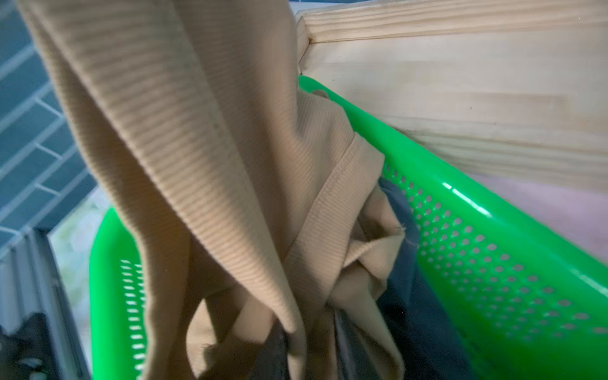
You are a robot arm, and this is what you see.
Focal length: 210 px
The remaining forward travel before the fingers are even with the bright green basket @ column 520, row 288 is 2.9 centimetres.
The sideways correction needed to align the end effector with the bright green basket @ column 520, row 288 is 12.5 centimetres right.
